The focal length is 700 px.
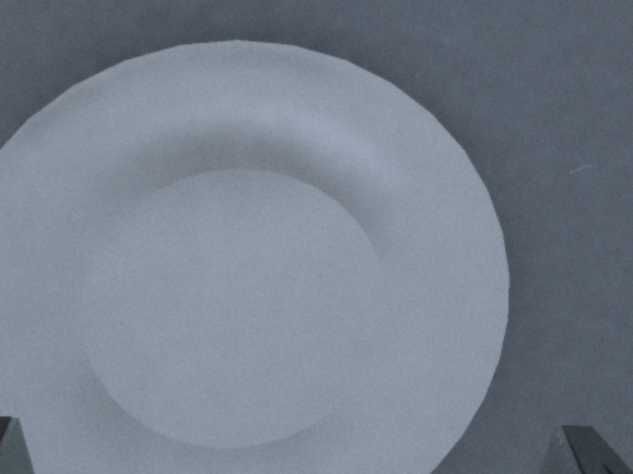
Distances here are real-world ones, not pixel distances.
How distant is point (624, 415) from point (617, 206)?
9.0 cm

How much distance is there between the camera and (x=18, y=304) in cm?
21.3

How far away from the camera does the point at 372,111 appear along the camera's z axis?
21.3 cm

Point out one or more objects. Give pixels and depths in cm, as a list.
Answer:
- plate (227,299): 23.4 cm

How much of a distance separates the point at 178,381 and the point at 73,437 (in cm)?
3.9

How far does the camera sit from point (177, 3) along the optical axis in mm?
207

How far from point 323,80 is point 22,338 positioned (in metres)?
0.12

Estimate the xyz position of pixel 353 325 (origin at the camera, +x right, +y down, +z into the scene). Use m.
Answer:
(0.013, 0.031, 0.246)

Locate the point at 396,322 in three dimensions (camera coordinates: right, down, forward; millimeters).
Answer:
(28, 30, 247)

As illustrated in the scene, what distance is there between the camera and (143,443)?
0.795 ft

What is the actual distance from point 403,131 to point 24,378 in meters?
0.14

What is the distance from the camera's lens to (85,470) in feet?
0.77

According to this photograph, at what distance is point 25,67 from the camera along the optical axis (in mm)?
204

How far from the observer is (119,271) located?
22.4 centimetres

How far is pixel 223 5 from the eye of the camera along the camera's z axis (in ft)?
0.69
